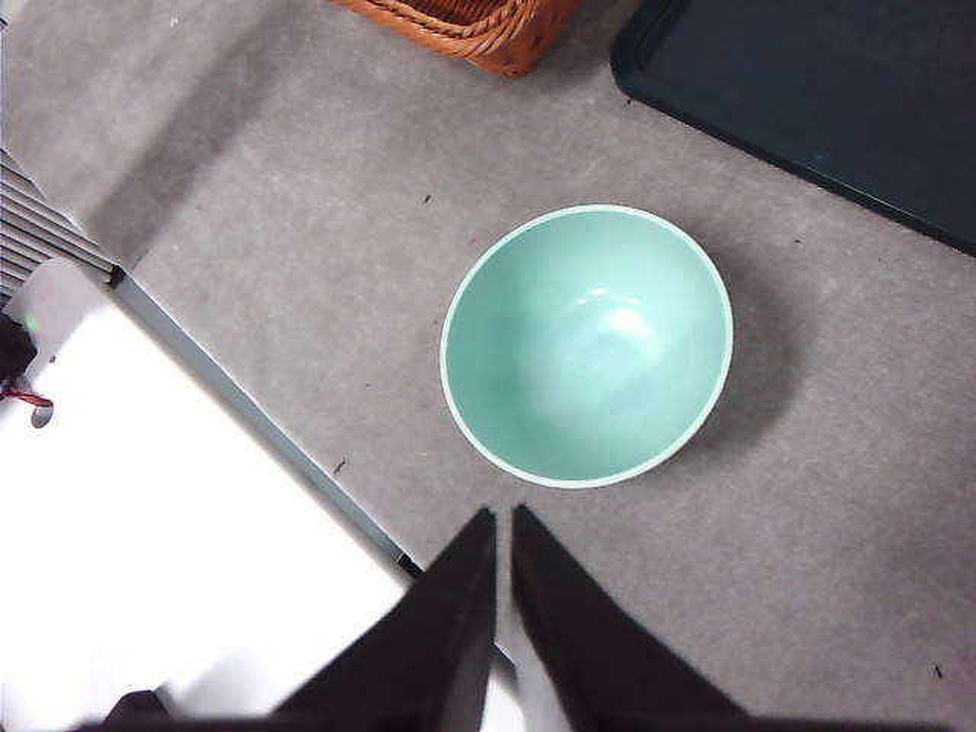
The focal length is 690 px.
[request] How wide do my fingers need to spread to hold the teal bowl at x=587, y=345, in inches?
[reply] 4.7 in wide.
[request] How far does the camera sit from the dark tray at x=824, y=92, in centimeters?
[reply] 32.6 cm or so.
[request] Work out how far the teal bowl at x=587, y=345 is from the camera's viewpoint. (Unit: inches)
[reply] 13.0 in.
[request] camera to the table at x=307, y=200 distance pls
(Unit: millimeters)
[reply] The depth is 426 mm.
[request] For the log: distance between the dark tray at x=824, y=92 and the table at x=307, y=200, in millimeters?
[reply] 291 mm or so.
